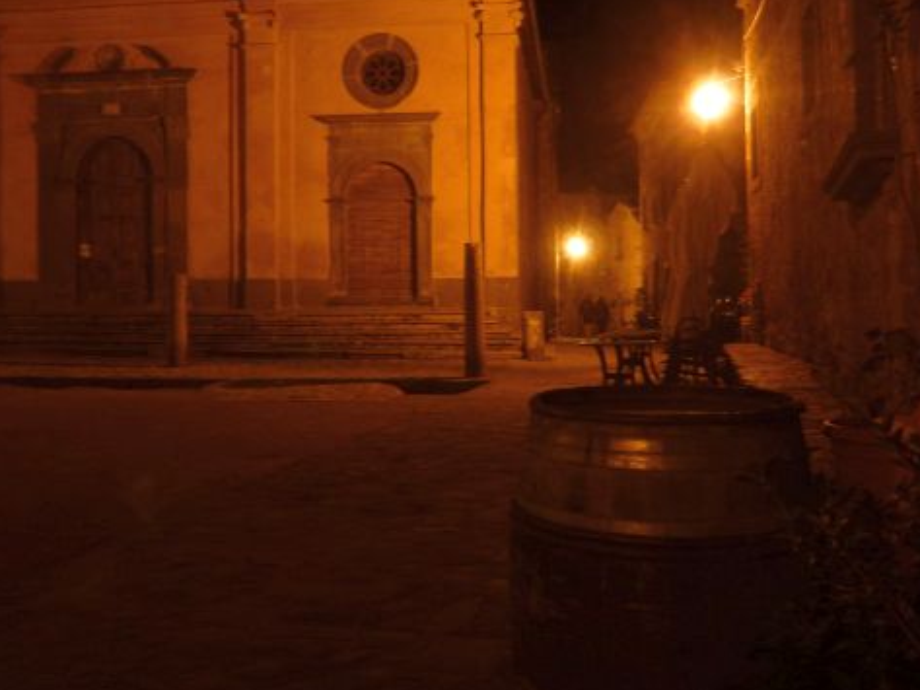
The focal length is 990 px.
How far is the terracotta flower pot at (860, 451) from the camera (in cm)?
278.3
